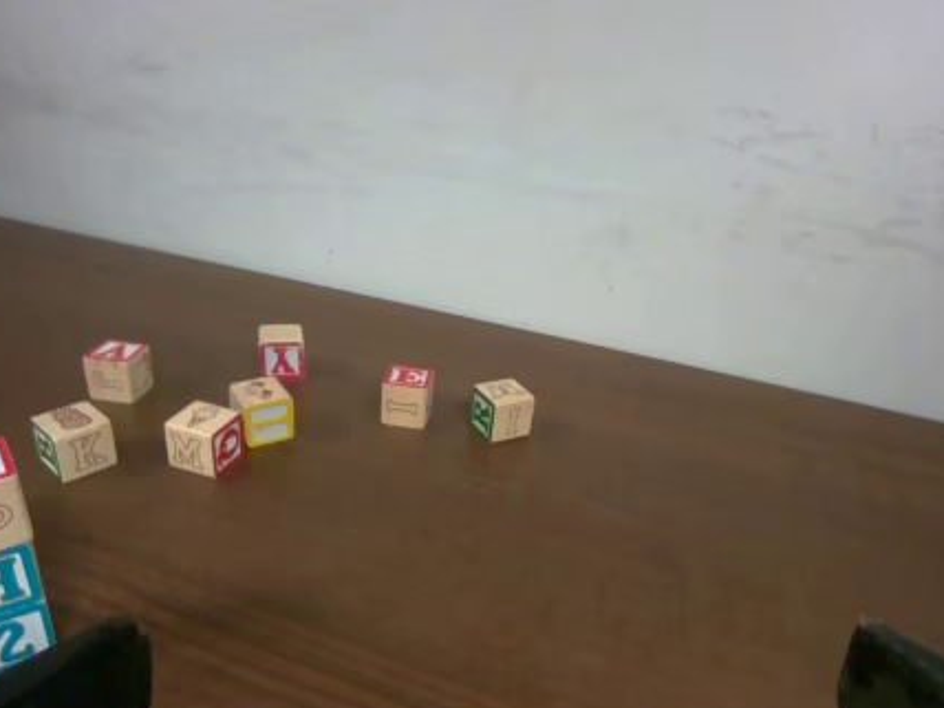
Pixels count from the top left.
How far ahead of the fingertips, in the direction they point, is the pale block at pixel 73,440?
10.4 inches
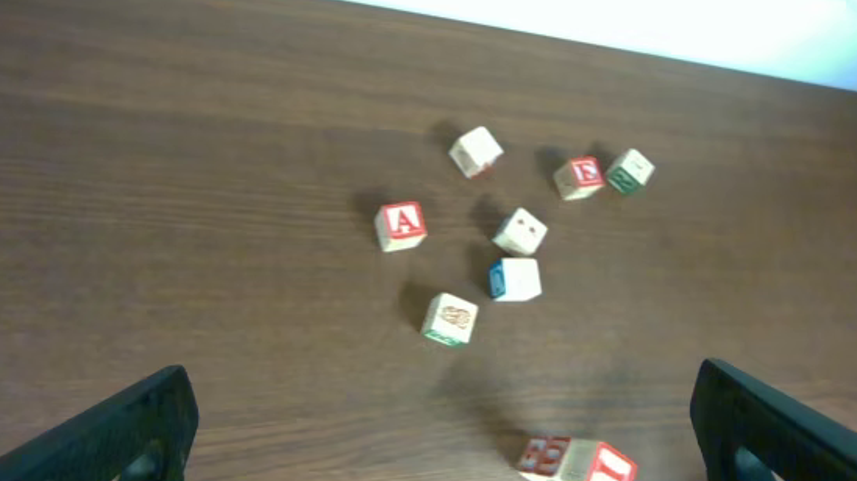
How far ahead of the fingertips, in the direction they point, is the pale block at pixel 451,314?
9.6 inches
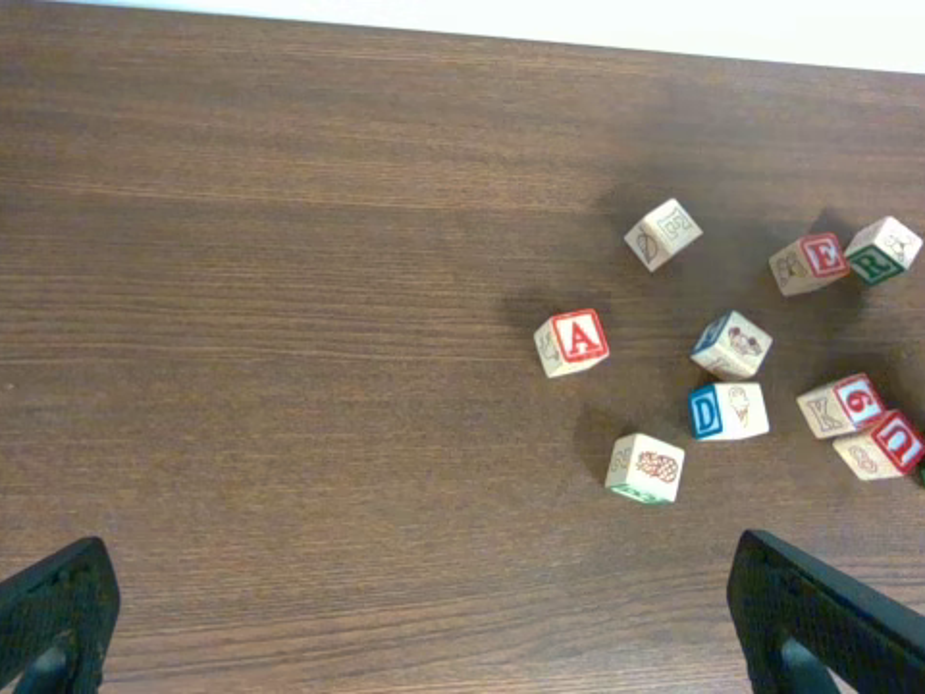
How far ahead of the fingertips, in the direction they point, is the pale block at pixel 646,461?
8.6 inches
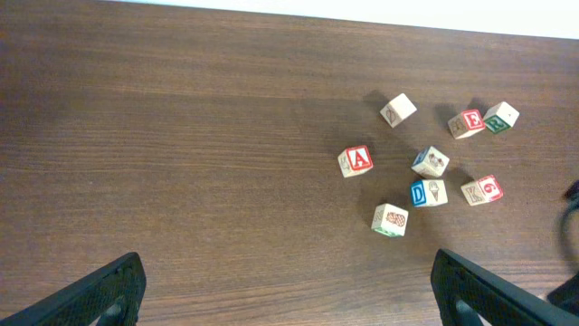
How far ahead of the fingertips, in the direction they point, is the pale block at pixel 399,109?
12.9 inches
